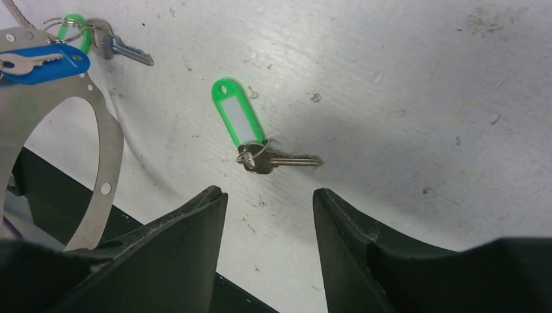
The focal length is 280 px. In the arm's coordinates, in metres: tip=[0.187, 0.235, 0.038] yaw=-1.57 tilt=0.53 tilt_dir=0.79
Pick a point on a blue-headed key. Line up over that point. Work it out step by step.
Blue-headed key: pixel (35, 65)
Where the gripper would land: (288, 162)
Gap right in the image ≈ -0.126 m
Gap up in the image ≈ 0.058 m
Image right, in the arm's axes = (cos(yaw), sin(yaw)) = (cos(-1.57), sin(-1.57)) = (0.001, -1.000)
Image up, in the arm's axes = (-sin(yaw), cos(yaw)) = (1.000, 0.001)
Move = gap right · image right + gap up · image up = -0.126 · (0.001, -1.000) + 0.058 · (1.000, 0.001) = (0.058, 0.126) m
New position = tip + move = (0.187, 0.235) + (0.058, 0.126) = (0.245, 0.361) m
Distance to move = √(0.058² + 0.126²) = 0.139 m
Lined up already (within 0.02 m)? 0.139 ≥ 0.02, so no
